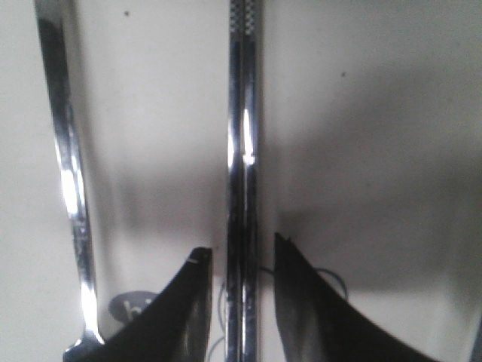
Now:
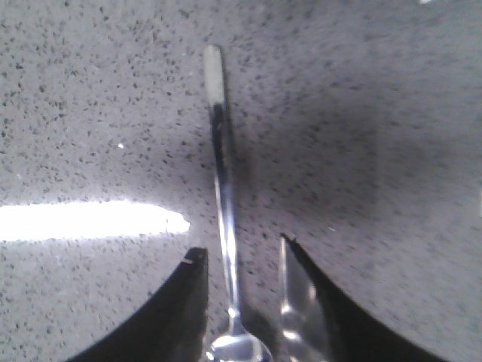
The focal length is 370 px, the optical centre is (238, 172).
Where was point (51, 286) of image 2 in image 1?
out of view
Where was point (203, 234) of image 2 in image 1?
out of view
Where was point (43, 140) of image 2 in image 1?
out of view
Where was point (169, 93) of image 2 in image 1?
out of view
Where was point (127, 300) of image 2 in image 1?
out of view
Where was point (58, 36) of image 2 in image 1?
out of view
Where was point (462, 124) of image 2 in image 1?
out of view
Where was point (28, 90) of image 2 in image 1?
out of view
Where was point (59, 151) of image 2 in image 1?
out of view
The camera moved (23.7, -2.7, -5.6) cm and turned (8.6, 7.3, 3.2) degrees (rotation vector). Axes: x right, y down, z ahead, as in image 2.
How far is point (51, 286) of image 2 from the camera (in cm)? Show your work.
Same point in image 1: out of view, so can't triangulate
Depth ≈ 19.0 cm
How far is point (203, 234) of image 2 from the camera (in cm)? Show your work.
Same point in image 1: out of view, so can't triangulate
Depth ≈ 19.2 cm
